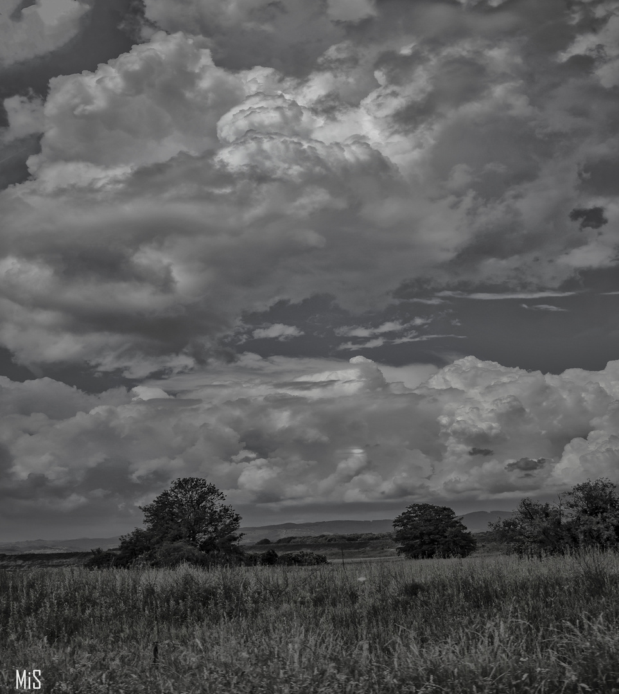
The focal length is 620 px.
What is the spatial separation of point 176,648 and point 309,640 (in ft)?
10.6

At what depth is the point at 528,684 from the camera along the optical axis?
732 centimetres

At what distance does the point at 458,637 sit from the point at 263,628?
4413mm

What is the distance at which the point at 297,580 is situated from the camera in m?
20.9

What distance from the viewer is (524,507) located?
4294 centimetres

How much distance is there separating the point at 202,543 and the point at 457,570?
31328 millimetres

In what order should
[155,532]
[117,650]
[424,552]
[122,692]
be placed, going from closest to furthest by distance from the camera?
[122,692], [117,650], [155,532], [424,552]

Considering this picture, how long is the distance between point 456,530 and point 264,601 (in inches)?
2311

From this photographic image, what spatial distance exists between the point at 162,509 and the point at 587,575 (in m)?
39.5

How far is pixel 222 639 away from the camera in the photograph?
9930mm

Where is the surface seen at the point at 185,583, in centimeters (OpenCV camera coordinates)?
(-399, 760, 2006)

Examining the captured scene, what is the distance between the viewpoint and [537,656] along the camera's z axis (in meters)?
8.41

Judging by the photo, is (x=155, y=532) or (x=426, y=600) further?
(x=155, y=532)

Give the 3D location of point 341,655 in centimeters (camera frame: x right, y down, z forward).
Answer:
(46, 445, 902)

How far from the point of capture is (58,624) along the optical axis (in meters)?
16.1

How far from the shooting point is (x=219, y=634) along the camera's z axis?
1175 centimetres

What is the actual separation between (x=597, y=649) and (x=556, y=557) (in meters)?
19.2

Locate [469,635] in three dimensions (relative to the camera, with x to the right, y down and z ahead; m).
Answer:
(2.73, 4.93, 10.66)

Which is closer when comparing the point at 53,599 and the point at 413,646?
the point at 413,646

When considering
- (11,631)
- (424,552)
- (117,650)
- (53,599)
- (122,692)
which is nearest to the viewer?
(122,692)

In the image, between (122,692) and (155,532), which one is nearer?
(122,692)

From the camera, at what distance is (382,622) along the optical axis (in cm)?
1415

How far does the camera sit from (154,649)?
10953 millimetres
